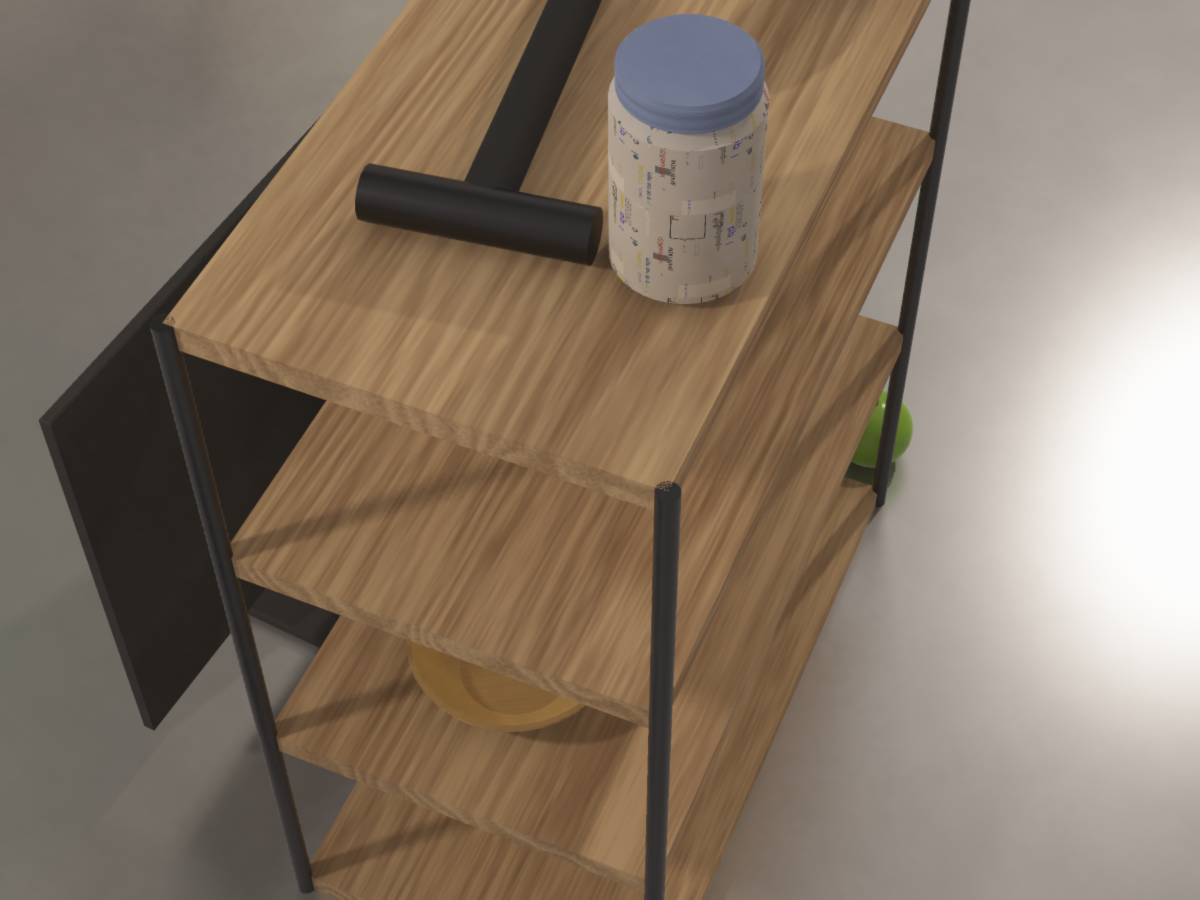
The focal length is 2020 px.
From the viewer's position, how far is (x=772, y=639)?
141.6 centimetres

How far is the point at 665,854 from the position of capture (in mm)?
1075

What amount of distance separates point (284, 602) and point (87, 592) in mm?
147

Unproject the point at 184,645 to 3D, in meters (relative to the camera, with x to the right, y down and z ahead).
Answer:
(-0.267, 0.126, 1.297)

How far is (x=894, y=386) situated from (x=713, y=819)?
0.324 metres

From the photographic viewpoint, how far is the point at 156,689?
128.5 cm

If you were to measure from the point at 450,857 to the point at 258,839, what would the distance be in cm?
13.2

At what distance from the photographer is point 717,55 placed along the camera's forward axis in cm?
82.9

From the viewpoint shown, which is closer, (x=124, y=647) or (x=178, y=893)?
(x=124, y=647)

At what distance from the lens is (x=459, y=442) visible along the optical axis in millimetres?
870

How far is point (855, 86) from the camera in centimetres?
99.3

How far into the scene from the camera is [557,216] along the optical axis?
0.900 metres

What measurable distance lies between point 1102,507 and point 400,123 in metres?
0.738

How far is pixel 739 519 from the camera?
104.4cm

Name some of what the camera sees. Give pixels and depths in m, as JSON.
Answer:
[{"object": "hammer", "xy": [501, 163], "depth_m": 0.923}]

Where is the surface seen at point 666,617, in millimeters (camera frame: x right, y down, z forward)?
(30, 74, 896)

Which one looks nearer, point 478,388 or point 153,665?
point 478,388

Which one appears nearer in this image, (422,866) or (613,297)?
(613,297)
